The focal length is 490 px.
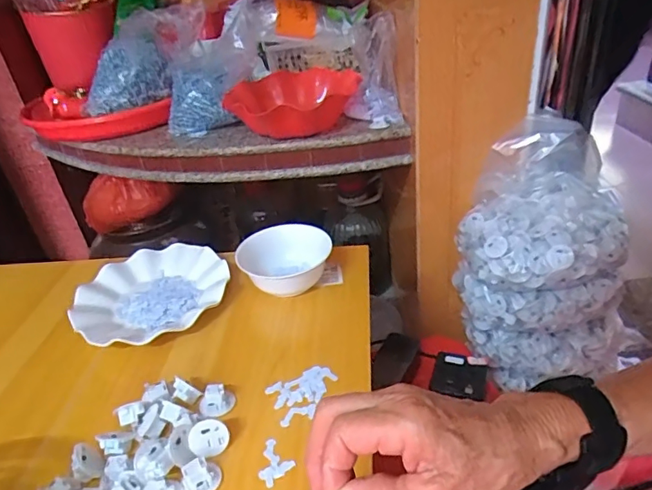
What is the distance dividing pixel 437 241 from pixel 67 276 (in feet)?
1.943

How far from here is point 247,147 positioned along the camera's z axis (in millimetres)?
798

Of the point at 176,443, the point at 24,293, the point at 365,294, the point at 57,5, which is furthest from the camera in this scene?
the point at 57,5

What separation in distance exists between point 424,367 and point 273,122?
0.449m

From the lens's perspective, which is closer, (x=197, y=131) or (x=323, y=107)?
(x=323, y=107)

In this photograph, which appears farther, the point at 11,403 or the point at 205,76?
the point at 205,76

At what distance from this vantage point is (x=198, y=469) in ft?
1.290

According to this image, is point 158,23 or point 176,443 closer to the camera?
point 176,443

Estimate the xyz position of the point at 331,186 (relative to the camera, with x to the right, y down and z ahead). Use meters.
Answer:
(0.014, -0.154, 1.289)

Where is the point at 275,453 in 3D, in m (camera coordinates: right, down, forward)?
(-0.043, 0.176, 0.411)

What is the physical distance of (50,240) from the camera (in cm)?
121.8

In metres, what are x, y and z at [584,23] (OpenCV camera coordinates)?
(0.356, -0.305, 0.671)

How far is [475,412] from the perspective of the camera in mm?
280

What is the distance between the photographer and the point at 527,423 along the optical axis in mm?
280

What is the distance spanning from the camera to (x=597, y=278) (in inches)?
27.56

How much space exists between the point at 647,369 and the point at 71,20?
1220 millimetres

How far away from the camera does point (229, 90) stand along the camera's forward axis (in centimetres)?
82.6

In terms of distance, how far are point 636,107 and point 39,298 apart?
2.217 m

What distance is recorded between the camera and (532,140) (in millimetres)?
741

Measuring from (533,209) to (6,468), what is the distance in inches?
27.48

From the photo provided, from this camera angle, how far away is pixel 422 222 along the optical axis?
831mm

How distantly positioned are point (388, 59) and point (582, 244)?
0.408 meters

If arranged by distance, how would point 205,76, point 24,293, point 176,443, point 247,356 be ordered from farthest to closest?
point 205,76
point 24,293
point 247,356
point 176,443
